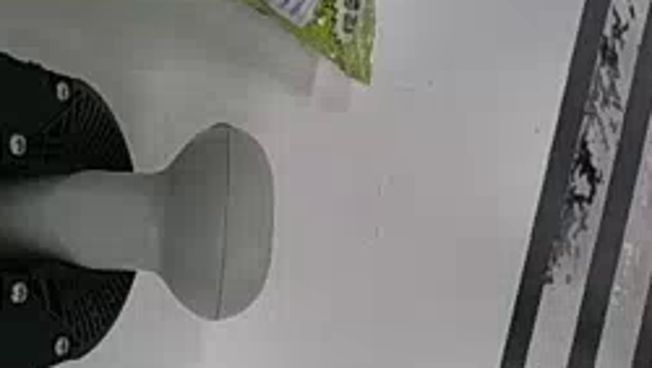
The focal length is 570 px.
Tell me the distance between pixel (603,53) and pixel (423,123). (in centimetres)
Approximately 236cm.
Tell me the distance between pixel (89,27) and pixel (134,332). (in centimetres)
Approximately 14cm.
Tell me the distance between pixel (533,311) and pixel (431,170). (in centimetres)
Approximately 199cm.
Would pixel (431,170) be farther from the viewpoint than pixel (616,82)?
No.
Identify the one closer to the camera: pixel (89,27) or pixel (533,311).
Pixel (89,27), by the look of it.
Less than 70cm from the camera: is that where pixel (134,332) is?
Yes.
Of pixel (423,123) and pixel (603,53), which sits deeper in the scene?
Pixel (603,53) is further away.
